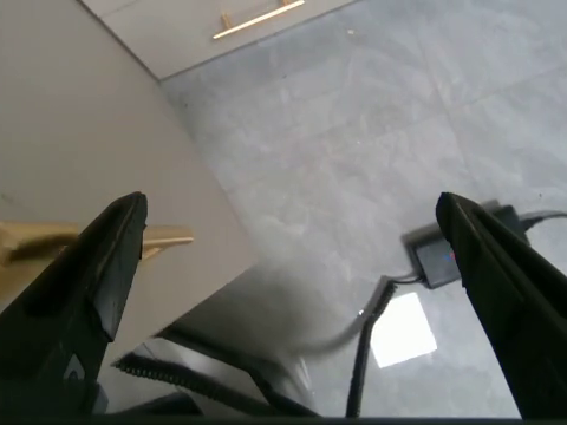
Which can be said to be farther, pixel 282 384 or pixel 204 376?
pixel 282 384

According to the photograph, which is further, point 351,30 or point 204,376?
point 351,30

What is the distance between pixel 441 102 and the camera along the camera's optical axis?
772 mm

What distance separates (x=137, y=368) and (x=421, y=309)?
0.52m

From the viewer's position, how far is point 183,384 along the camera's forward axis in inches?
21.19

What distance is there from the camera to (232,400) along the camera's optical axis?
21.35 inches

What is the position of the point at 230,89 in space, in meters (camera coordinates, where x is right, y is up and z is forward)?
(-0.110, 0.257, 0.800)

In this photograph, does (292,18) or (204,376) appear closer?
(204,376)

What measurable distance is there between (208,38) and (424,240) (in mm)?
531

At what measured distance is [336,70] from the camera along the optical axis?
31.18 inches

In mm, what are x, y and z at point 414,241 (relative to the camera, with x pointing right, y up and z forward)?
(247, -55, 748)

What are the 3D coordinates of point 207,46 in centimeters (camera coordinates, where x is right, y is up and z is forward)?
(-13.5, 29.3, 67.5)

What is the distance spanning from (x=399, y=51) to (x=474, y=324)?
554 mm

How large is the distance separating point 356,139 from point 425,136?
13.4cm

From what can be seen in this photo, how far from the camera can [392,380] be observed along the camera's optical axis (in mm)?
759

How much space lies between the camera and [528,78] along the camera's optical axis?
757 mm

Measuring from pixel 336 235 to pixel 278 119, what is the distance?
26.2 cm

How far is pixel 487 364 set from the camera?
75.0 centimetres

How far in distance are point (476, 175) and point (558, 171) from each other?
5.91 inches

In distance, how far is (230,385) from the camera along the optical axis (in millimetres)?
554

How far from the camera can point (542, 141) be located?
29.55 inches
